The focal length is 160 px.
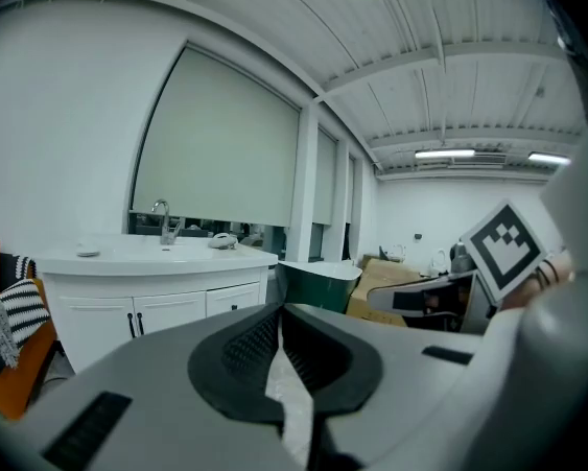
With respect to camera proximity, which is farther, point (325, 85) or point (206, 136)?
point (325, 85)

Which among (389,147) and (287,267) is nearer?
(287,267)

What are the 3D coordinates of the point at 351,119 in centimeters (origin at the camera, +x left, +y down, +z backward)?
(-108.2, -207.0, -238.4)

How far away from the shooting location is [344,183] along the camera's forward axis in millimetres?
2593

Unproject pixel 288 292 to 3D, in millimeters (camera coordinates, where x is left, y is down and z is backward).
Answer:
(40, 497, -1326)

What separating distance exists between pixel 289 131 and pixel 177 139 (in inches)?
53.19

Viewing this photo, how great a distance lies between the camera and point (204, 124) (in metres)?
1.025

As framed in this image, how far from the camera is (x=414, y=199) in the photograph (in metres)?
3.712

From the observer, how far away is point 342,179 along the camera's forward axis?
261.3 centimetres

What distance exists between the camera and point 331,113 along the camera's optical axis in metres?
2.133

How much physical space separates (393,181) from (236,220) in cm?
452.5

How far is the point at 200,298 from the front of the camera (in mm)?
593

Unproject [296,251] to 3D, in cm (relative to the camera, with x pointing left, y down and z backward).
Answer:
(-2.6, 18.7, -187.4)

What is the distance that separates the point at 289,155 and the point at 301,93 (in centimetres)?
86.8

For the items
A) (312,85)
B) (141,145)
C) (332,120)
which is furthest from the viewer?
(332,120)

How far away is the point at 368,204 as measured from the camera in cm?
354.2

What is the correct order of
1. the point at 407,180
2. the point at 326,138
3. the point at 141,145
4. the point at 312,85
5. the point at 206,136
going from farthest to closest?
the point at 407,180 > the point at 326,138 > the point at 312,85 > the point at 206,136 > the point at 141,145

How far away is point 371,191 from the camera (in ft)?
12.167

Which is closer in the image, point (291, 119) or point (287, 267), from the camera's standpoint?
point (287, 267)

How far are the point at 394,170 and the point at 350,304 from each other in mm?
4359

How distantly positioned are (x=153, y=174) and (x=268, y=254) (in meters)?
1.017

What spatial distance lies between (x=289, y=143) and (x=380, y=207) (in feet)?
11.675

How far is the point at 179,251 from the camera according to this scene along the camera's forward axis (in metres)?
0.696
